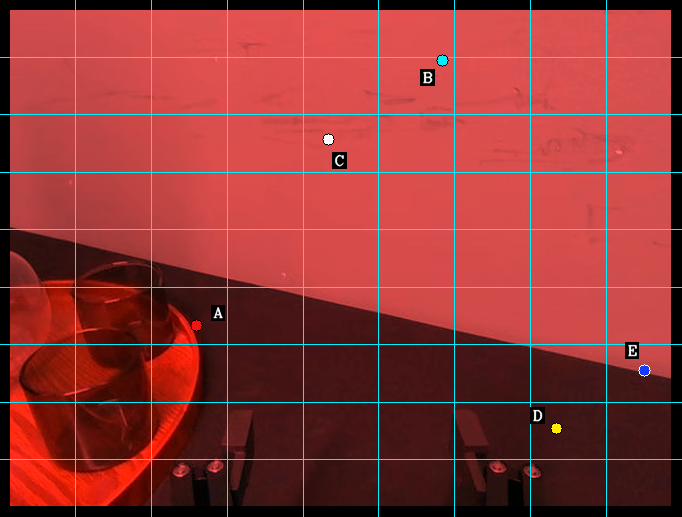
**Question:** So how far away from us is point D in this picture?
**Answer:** 31.0 centimeters

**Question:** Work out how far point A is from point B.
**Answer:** 29.7 centimeters

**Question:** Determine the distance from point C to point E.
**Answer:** 30.7 centimeters

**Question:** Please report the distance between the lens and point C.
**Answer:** 41.3 centimeters

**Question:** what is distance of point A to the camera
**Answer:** 43.6 centimeters

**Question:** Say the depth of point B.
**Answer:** 35.1 centimeters

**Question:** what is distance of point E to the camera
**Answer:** 36.7 centimeters

